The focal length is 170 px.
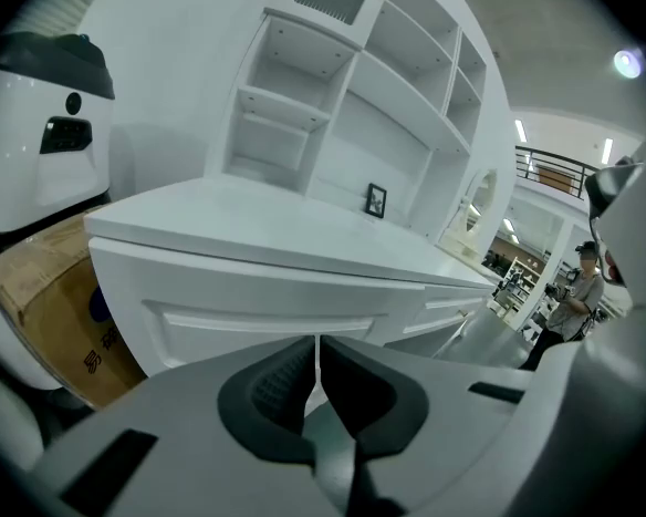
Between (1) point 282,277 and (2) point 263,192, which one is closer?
(1) point 282,277

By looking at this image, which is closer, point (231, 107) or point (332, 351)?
point (332, 351)

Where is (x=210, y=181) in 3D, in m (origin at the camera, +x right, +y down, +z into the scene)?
(-0.276, -0.190, 0.341)

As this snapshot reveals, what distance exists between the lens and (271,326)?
0.174 m

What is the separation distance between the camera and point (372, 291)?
197mm

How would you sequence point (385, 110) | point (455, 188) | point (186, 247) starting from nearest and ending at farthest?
point (186, 247) → point (385, 110) → point (455, 188)

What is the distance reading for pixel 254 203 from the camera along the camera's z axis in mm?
271

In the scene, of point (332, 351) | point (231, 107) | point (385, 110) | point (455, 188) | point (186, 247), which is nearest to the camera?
point (332, 351)

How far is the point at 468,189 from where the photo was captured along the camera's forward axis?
1.108 meters

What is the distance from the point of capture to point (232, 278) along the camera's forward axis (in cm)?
13.1

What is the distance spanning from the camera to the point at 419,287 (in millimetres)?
245

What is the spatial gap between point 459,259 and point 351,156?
101.1cm

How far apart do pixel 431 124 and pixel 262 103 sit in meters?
0.722

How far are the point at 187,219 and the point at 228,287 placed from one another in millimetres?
79

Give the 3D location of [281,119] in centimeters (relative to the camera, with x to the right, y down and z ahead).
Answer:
(-14.8, -50.8, 49.0)

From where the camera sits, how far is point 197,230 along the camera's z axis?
0.123 m

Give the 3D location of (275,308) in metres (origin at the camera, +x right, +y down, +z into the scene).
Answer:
(-0.047, 0.050, 0.161)

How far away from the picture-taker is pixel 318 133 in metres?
0.475

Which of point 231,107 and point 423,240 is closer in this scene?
point 231,107

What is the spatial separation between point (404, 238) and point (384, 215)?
420 millimetres

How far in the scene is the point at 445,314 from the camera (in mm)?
374

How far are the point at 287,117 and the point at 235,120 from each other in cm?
17.7

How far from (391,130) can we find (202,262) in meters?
0.992
